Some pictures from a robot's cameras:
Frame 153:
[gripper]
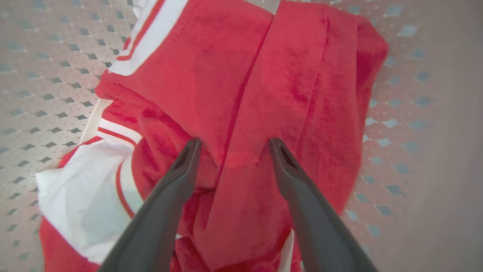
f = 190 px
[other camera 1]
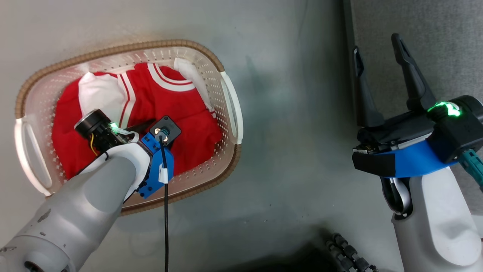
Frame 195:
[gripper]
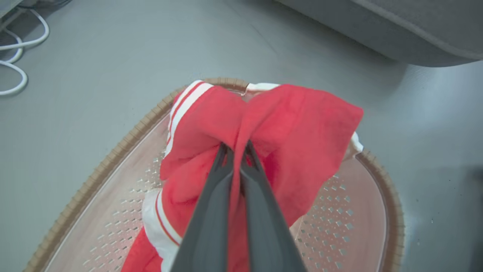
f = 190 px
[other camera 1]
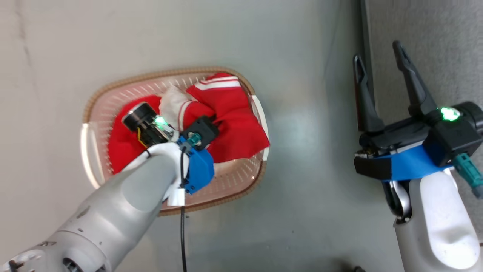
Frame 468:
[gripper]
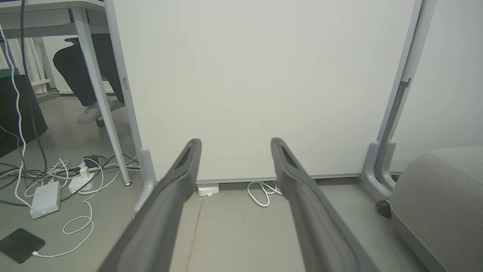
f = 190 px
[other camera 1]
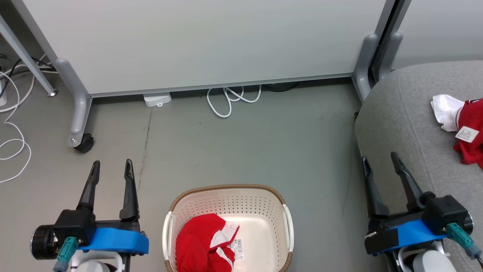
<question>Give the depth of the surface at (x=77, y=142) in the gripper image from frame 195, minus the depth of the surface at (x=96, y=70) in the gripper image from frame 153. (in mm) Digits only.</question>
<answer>150</answer>
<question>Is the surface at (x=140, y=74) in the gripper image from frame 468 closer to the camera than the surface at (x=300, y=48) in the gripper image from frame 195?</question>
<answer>Nope</answer>
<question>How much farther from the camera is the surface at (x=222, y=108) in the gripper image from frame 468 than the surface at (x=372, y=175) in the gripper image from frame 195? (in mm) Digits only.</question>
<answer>522</answer>
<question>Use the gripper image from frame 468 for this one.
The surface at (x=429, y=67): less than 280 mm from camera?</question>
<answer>Nope</answer>
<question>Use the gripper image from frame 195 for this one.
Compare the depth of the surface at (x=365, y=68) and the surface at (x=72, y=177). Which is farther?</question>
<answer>surface at (x=365, y=68)</answer>
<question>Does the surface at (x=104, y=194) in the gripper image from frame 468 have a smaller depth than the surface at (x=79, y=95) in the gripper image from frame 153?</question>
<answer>Nope</answer>
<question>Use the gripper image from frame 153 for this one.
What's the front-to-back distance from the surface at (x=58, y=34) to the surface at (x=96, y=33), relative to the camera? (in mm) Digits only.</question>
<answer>22</answer>
